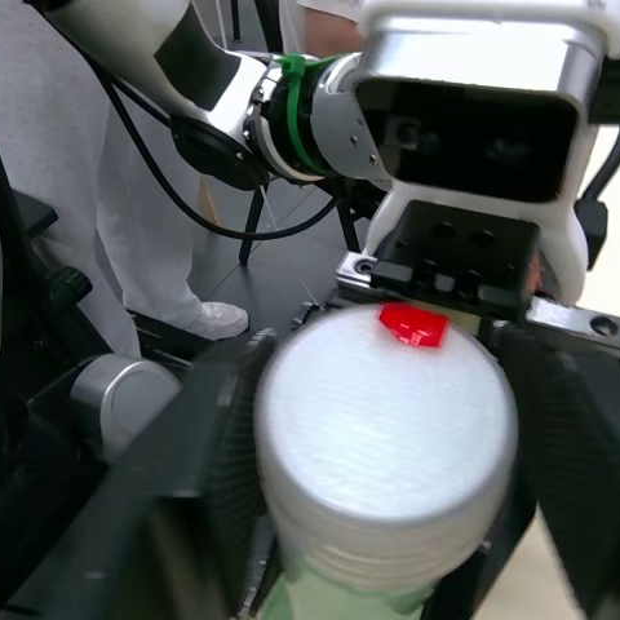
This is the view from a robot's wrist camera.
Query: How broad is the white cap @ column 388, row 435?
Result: 3.9 centimetres.
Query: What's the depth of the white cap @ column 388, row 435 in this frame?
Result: 7.6 centimetres.
